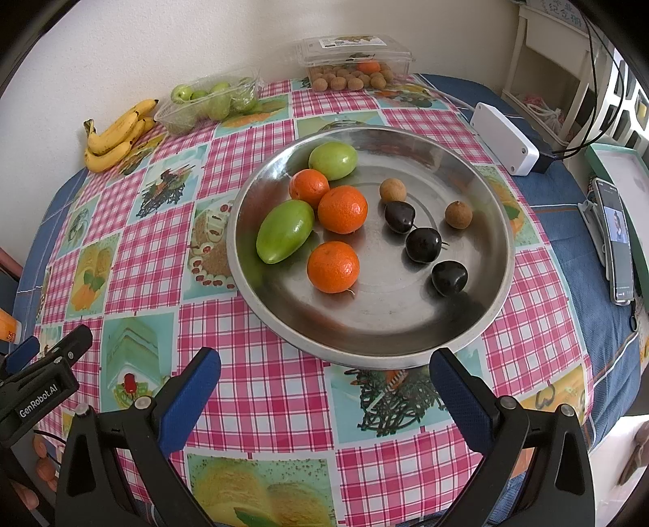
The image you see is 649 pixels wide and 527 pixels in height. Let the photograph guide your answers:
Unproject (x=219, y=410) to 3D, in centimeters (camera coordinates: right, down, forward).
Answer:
(-7.9, 10.1, 15.8)

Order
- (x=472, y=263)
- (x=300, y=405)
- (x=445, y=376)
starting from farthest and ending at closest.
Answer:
(x=472, y=263) → (x=300, y=405) → (x=445, y=376)

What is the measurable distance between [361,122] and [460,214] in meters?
0.190

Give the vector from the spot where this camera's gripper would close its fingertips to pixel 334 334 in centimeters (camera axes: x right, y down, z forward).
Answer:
(0.7, 0.2, 4.0)

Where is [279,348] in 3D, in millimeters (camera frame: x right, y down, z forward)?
(-32, 51, 177)

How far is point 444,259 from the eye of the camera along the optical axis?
0.192 meters

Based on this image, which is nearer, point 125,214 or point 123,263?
point 123,263

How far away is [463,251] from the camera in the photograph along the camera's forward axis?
0.192 m

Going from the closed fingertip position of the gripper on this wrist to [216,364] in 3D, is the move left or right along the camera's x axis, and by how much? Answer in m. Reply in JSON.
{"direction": "left", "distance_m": 0.049}

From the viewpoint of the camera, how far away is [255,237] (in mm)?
203

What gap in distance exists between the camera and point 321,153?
213 millimetres

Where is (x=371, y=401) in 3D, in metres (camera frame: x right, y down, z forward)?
(0.033, 0.085, 0.155)

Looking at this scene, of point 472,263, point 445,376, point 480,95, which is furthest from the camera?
point 480,95

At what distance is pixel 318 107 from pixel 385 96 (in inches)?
4.49

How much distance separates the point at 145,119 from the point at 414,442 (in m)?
0.675

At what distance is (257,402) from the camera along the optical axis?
16.0 centimetres

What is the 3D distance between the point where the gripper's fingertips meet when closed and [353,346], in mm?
33

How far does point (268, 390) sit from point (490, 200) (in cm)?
24.3

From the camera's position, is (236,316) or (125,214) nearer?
(236,316)

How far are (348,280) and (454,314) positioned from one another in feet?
0.278

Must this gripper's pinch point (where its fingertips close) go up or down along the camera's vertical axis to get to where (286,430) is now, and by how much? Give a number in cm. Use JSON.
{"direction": "down", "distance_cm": 7.1}

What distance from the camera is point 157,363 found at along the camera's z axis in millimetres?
177

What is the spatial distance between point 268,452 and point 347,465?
0.057 meters

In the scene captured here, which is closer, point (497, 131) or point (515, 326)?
point (515, 326)

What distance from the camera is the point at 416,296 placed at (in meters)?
0.184

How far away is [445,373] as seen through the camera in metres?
0.087

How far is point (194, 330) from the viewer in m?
0.189
